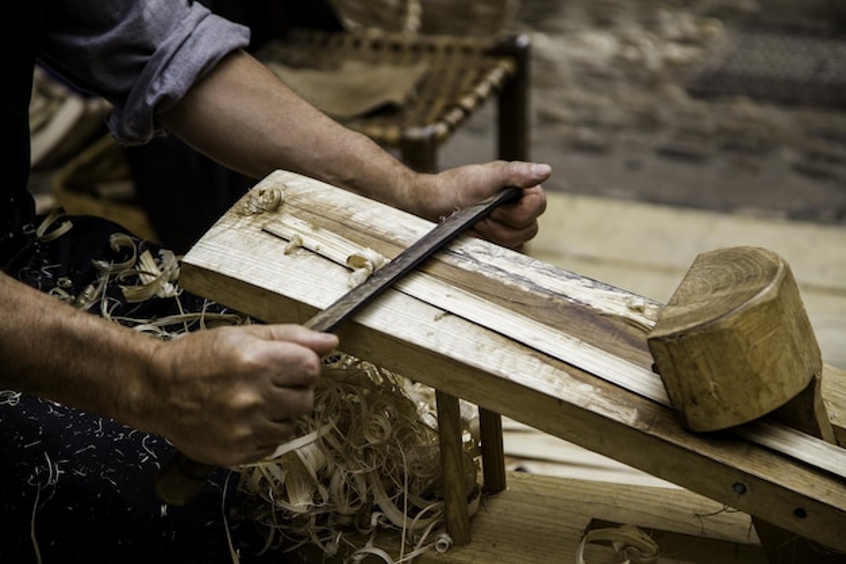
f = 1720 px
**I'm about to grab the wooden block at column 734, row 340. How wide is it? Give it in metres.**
Roughly 0.13 metres.

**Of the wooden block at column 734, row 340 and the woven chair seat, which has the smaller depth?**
The wooden block sits closer.

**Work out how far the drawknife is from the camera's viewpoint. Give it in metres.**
I'd estimate 1.27 metres.

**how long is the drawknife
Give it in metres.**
0.35 metres.

